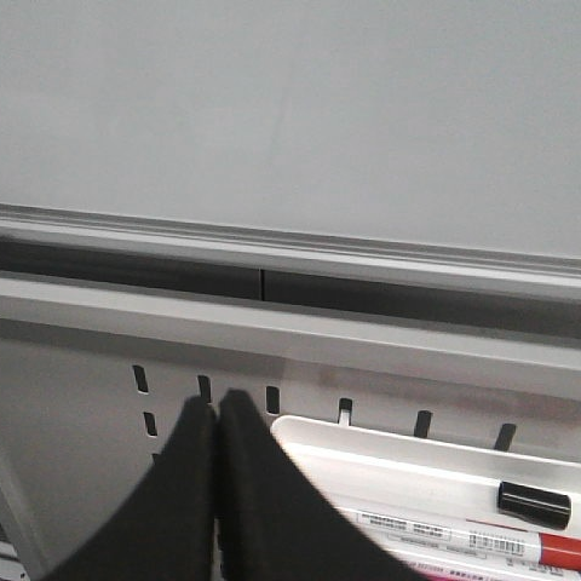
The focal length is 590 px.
Query: Is the white tray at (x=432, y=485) to your left, gripper-wise? Reply YES or NO.
Result: NO.
Query: What translation of the gripper, in its own frame, lands the fingertips on the black cap (mm)? Roughly is fine. Reply in plain English.
Result: 161 millimeters to the right, 141 millimeters down and 141 millimeters forward, gripper frame.
Query: Tell me how much farther the gripper must advance to line up with the white tray. Answer in mm. Roughly is fine. Reply in plain English.
Result: Approximately 160 millimeters.
Query: Vertical misalignment, gripper frame, to the white tray: how much and which way (mm)? Roughly is fine. Reply in plain English.
Result: 146 millimeters down in the wrist view.
